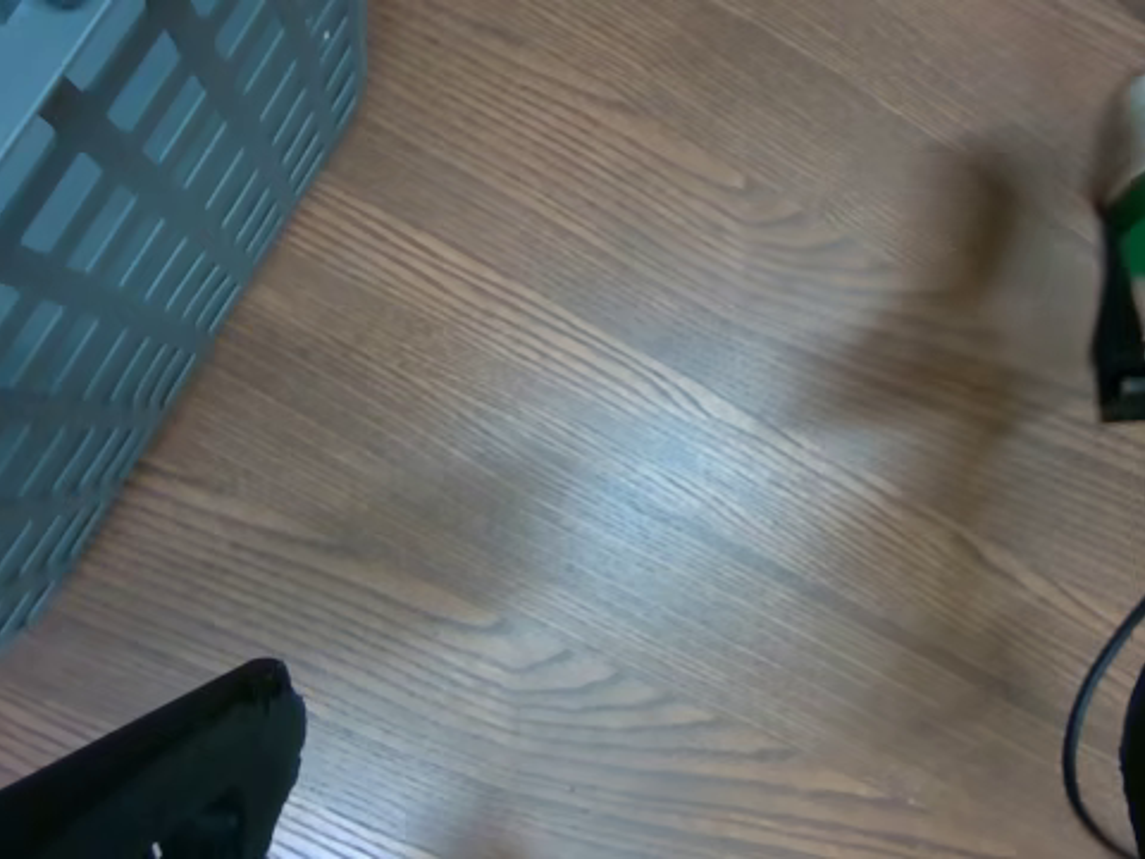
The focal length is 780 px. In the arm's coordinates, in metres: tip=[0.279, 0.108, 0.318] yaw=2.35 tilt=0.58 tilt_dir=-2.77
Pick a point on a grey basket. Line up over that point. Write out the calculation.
Grey basket: pixel (130, 122)
Spot straight below the gripper: (517, 536)
Error right in the picture ≈ -0.110 m
Error up in the picture ≈ 0.116 m
Picture right, in the arm's axes = (cos(yaw), sin(yaw)) = (cos(2.35), sin(2.35)) = (-0.703, 0.711)
Picture up, in the arm's axes = (-sin(yaw), cos(yaw)) = (-0.711, -0.703)
Move = error right × picture right + error up × picture up = -0.110 × (-0.703, 0.711) + 0.116 × (-0.711, -0.703) = (-0.005, -0.160) m
Target = tip + move = (0.279, 0.108) + (-0.005, -0.160) = (0.274, -0.052) m
Length of the move = √((-0.005)² + (-0.160)²) = 0.160 m
Lined up already (within 0.02 m)? 0.160 ≥ 0.02, so no
